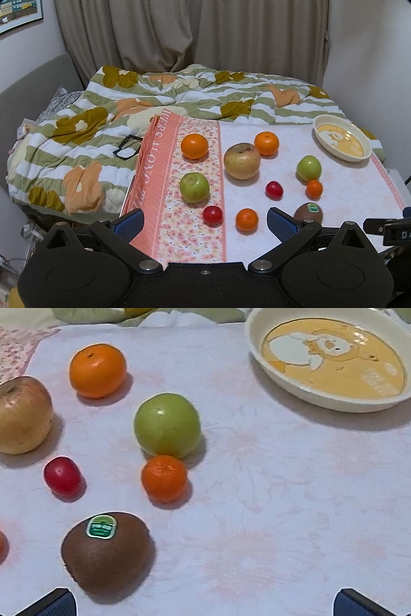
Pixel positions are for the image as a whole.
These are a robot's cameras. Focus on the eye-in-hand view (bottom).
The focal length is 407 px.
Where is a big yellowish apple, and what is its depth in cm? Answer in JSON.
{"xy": [15, 414], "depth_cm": 31.5}
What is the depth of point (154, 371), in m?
0.414
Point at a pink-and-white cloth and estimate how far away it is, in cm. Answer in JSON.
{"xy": [278, 516], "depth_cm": 31.2}
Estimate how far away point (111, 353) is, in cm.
37.1
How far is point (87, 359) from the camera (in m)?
0.366
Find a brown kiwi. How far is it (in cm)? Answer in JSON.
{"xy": [107, 552], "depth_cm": 25.9}
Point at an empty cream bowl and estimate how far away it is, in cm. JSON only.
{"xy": [337, 353], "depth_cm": 41.7}
